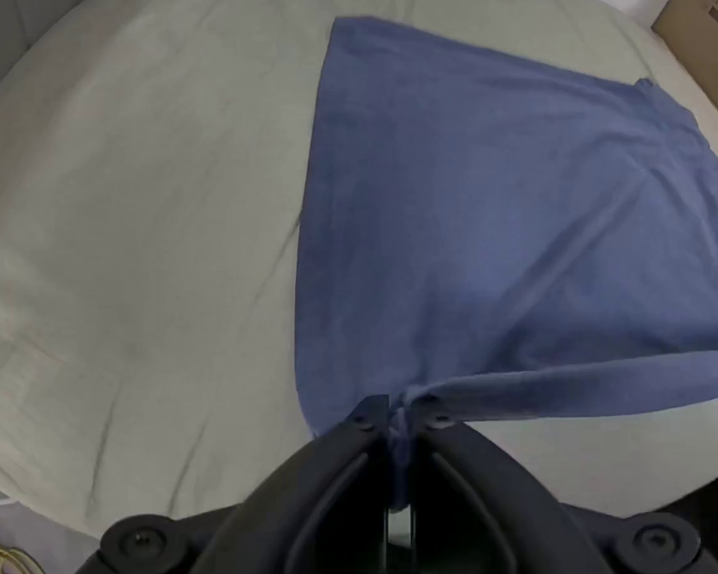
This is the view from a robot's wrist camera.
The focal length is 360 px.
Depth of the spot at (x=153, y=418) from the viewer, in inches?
roughly 7.0 inches

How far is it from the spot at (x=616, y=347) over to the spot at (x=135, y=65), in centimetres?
roughly 52.7 centimetres

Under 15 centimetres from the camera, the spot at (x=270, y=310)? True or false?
false

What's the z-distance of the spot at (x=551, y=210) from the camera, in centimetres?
roughly 26.9 centimetres

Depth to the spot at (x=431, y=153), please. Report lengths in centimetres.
roughly 27.7 centimetres

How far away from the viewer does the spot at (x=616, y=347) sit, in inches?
roughly 8.7 inches

